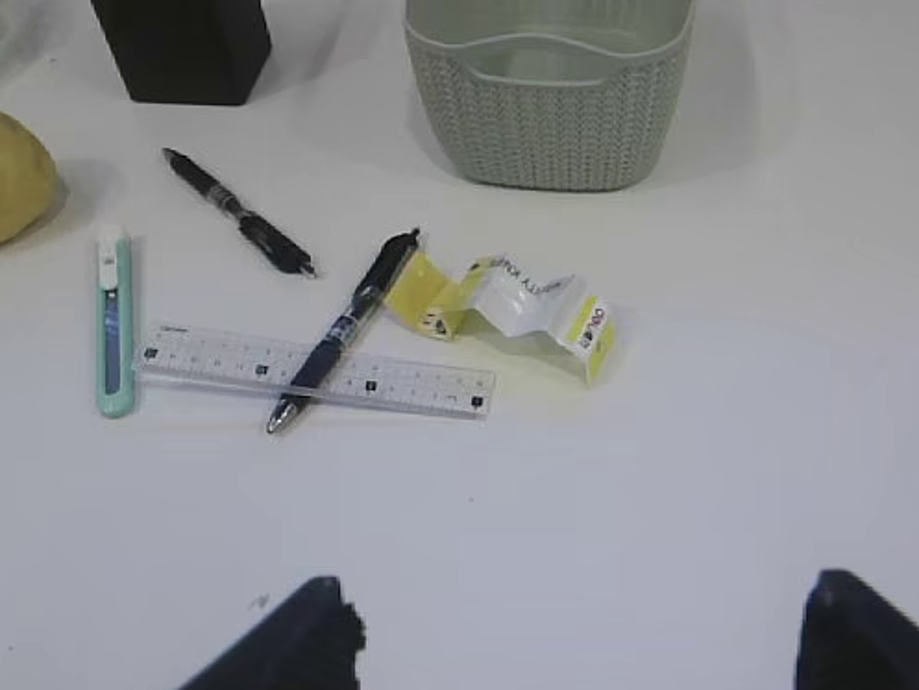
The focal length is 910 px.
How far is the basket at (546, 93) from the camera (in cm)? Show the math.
Physical span ≈ 13.8 cm
Edges: (420, 95), (677, 95)
Span in the image = 677 - 420 = 257 px
Distance from the camera = focal length · physical span / span in the image = 910 · 13.8 / 257 = 48.9 cm
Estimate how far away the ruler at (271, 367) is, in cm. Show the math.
Physical span ≈ 16.2 cm
Edges: (139, 348), (490, 399)
Span in the image = √((490 - 139)² + (399 - 348)²) = 355 px
Distance from the camera = focal length · physical span / span in the image = 910 · 16.2 / 355 = 41.5 cm
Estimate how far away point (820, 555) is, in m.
0.380
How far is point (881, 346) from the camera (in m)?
0.454
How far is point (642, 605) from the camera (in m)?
0.366
